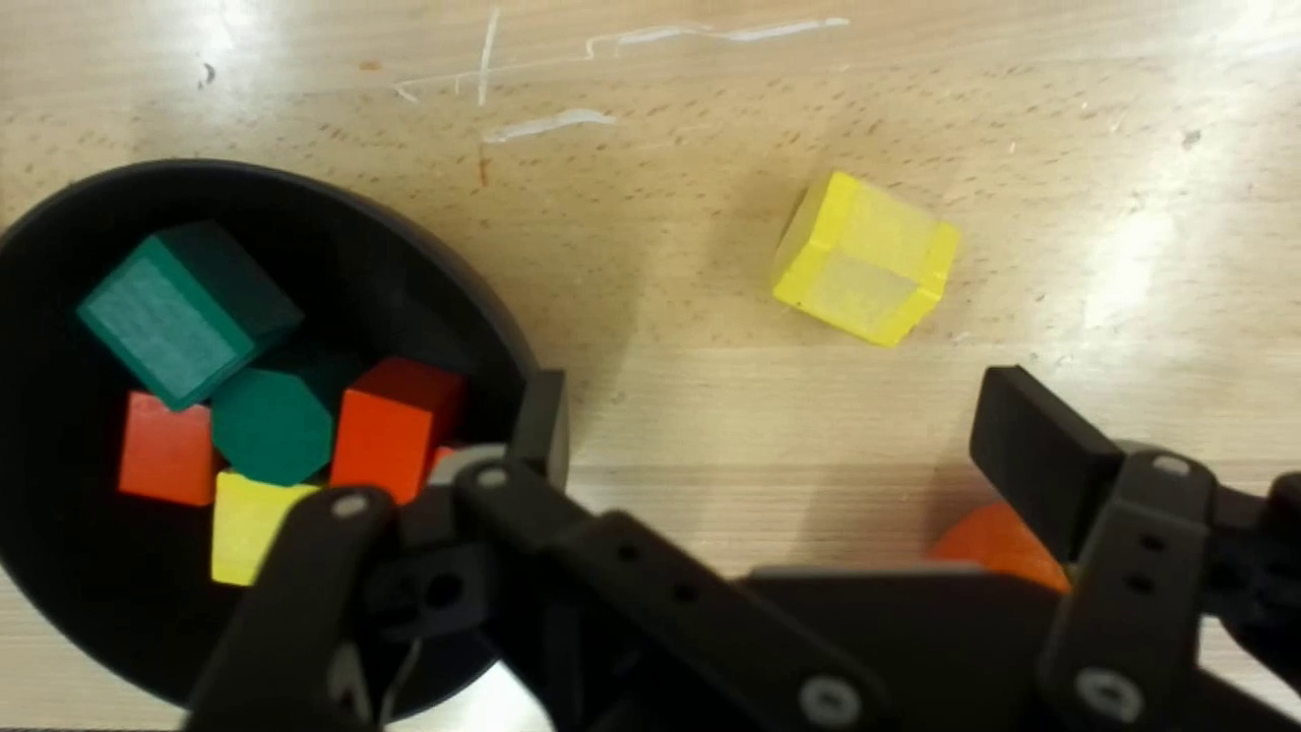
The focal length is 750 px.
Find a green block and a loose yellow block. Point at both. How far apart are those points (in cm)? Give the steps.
Green block: pixel (169, 314), depth ≈ 20.9 cm
Loose yellow block: pixel (865, 260), depth ≈ 20.1 cm
Offset in the image plane ≈ 19.3 cm
Depth offset = 20.9 - 20.1 = 0.8 cm
Total distance = sqrt(offset in the image plane^2 + depth offset^2) = sqrt(19.3^2 + 0.8^2) = 19.3 cm
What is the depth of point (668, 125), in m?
0.232
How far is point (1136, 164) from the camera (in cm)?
22.9
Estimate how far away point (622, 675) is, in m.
0.082
